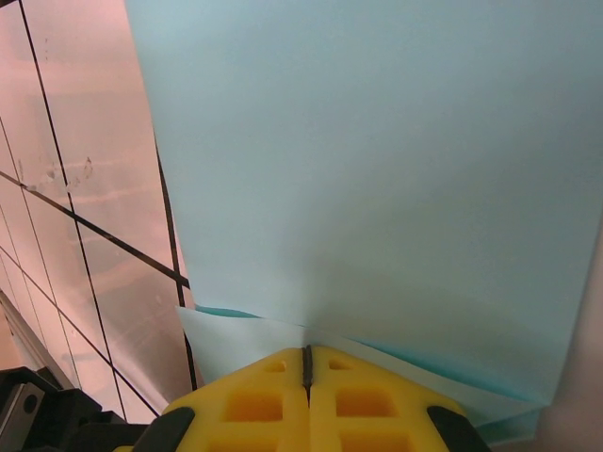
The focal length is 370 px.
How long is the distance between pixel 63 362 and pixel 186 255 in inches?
12.36

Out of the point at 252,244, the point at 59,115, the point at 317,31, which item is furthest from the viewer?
the point at 59,115

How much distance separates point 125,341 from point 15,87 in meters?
0.148

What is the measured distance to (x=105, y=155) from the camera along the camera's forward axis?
0.472 feet

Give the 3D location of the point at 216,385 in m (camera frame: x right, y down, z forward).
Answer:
(-0.016, 0.030, 0.071)

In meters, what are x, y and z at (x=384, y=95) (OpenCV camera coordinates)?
(0.014, -0.022, 0.062)

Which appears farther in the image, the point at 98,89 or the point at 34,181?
the point at 34,181

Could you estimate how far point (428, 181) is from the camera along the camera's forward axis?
61mm

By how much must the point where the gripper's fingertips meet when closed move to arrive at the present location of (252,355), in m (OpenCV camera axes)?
(-0.017, 0.003, 0.019)

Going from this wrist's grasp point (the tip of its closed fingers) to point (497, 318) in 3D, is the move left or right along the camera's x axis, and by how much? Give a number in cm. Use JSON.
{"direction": "right", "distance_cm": 3.0}

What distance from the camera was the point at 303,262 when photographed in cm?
8.6

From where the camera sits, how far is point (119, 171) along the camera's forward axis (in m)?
0.140

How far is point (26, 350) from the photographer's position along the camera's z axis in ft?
1.637

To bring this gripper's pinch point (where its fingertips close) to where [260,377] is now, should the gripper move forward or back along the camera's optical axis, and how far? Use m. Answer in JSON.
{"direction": "back", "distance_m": 0.019}

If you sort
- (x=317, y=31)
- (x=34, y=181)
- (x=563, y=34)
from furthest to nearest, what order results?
(x=34, y=181), (x=317, y=31), (x=563, y=34)

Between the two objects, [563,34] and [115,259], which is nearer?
[563,34]

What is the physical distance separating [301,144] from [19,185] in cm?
26.8

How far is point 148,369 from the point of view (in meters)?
0.186

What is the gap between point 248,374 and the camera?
75 millimetres

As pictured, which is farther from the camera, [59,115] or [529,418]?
[59,115]

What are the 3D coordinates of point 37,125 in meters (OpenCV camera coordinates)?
(-0.138, -0.054, 0.192)

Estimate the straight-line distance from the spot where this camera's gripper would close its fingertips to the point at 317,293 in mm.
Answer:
21

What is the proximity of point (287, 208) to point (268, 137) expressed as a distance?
0.016 metres

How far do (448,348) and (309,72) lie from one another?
0.188ft

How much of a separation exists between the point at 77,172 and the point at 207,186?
0.342ft

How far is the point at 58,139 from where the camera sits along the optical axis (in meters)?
0.175

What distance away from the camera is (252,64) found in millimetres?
79
